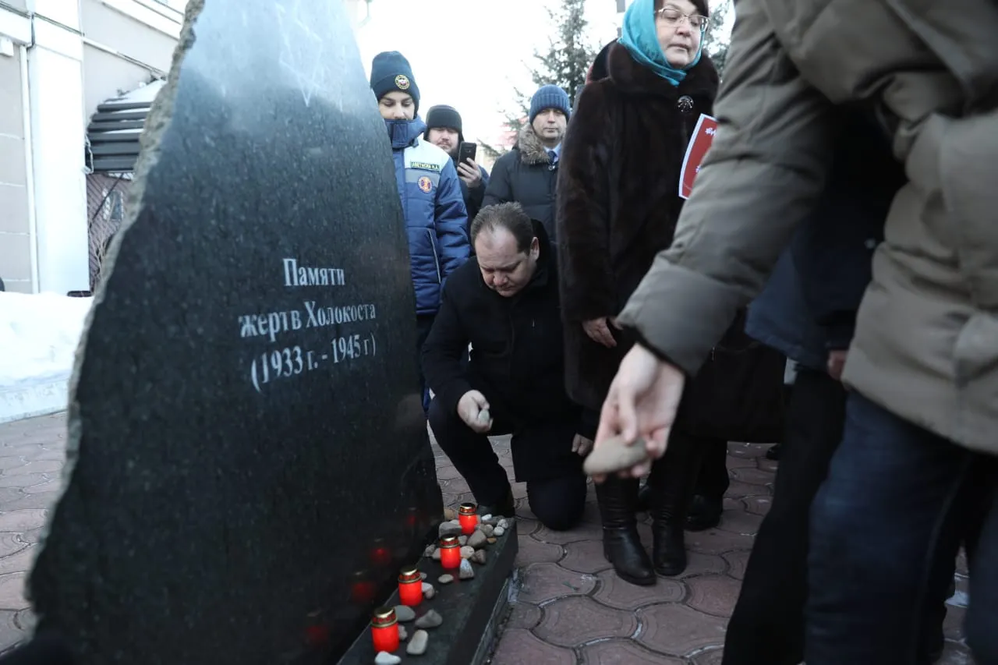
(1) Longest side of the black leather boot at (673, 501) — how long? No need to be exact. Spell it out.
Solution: thirty-seven centimetres
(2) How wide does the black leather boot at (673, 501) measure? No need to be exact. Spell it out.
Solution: ten centimetres
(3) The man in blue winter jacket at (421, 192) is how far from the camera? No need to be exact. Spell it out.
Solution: three hundred forty-two centimetres
